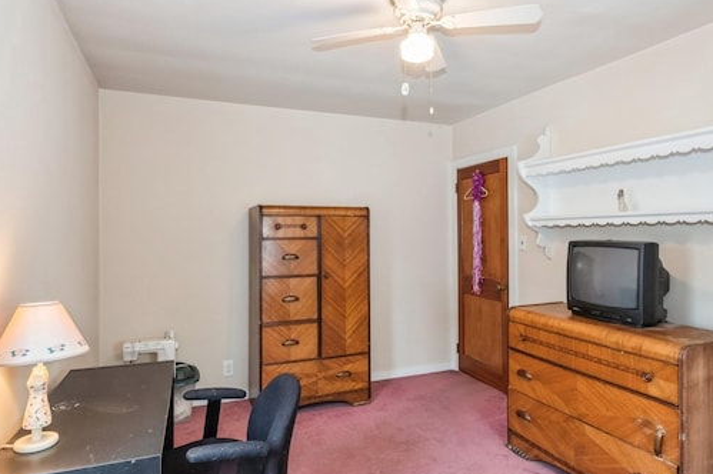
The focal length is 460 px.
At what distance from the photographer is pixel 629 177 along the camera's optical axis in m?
2.83

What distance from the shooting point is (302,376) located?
354 cm

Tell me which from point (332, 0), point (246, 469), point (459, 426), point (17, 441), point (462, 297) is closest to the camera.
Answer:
point (17, 441)

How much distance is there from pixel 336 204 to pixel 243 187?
32.4 inches

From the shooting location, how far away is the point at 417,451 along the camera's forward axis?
2884mm

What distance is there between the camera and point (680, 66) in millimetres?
2554

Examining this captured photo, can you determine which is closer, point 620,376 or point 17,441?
point 17,441

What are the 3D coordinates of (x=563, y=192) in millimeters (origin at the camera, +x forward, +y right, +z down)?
(3300, 1482, -321)

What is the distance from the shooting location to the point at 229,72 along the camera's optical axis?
10.2 ft

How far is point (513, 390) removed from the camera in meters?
2.88

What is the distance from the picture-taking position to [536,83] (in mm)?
3345

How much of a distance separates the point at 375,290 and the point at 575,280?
195 cm

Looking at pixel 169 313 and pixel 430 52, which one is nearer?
pixel 430 52

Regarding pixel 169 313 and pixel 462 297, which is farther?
pixel 462 297

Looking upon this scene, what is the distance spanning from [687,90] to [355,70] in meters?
1.93

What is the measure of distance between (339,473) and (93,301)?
2.01m

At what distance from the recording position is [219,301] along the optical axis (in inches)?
148

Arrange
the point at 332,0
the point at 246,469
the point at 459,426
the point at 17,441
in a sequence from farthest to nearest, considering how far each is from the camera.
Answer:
the point at 459,426 > the point at 332,0 > the point at 246,469 > the point at 17,441

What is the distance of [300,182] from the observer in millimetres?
4025

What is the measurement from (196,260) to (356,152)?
5.55 feet

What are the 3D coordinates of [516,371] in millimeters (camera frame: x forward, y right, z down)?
(2849, 991, 836)

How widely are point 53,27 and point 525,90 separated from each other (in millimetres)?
3010

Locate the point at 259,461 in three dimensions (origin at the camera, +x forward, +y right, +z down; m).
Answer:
(1.79, -0.38, 0.87)
